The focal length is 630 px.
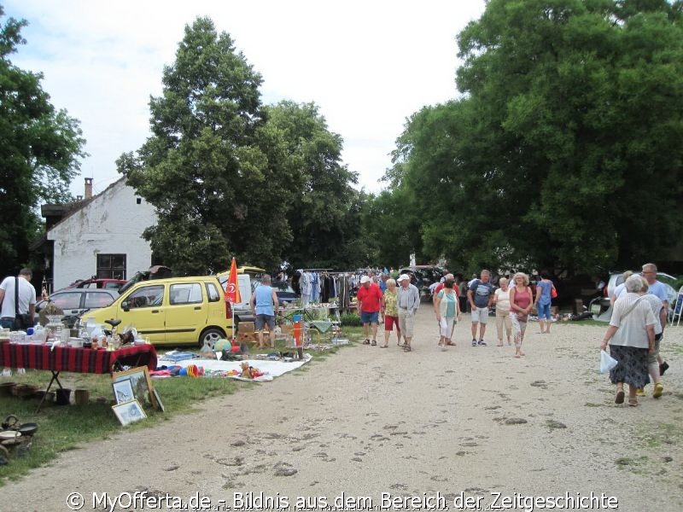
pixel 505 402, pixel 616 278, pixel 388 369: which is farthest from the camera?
pixel 616 278

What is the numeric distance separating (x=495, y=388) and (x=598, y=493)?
479 cm

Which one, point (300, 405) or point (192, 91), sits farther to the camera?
point (192, 91)

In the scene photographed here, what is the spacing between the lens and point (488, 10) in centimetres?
3025

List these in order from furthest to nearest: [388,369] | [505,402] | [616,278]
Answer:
[616,278], [388,369], [505,402]

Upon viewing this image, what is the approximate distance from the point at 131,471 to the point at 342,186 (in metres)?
35.0

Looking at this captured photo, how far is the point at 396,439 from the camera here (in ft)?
23.1

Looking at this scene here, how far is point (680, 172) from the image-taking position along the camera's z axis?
3020 cm

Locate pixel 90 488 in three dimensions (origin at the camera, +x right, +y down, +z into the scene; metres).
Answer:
(-2.17, 2.01, 5.47)

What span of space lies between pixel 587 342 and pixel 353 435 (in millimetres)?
10890

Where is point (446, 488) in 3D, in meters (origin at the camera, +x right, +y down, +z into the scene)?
(0.89, 1.96, 5.34)

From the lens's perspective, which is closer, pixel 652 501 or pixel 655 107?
pixel 652 501

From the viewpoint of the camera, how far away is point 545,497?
16.9ft

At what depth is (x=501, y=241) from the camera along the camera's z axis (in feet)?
93.6

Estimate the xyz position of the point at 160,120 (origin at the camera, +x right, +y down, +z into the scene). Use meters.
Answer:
(-7.99, -5.96, 27.92)

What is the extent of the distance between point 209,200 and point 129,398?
18.8m

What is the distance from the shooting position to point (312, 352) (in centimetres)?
1512

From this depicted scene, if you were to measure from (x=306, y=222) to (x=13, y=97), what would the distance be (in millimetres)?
16649

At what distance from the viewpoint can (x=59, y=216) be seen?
129ft

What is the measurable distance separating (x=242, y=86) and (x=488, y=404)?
73.4 ft

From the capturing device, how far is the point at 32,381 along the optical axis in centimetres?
1058

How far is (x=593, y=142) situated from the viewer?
26.6 m

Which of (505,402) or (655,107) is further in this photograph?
(655,107)
